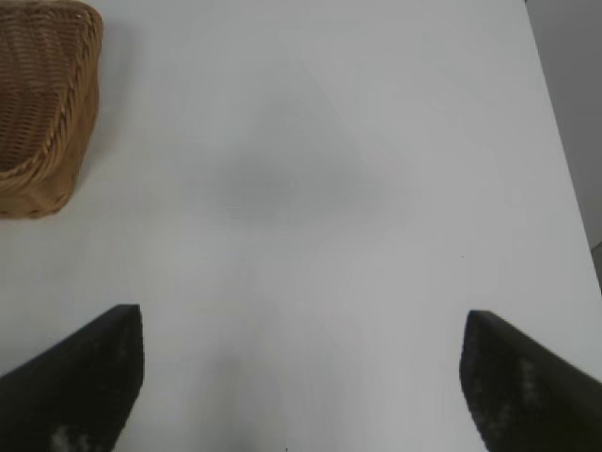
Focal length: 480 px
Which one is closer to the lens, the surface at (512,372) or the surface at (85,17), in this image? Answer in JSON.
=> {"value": "surface at (512,372)"}
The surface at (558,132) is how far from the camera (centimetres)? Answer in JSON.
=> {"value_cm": 47.7}
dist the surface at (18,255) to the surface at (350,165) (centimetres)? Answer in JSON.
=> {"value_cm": 28.6}
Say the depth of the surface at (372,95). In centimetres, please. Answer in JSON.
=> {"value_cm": 50.3}
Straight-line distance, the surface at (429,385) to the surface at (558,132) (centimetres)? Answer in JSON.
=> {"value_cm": 29.4}
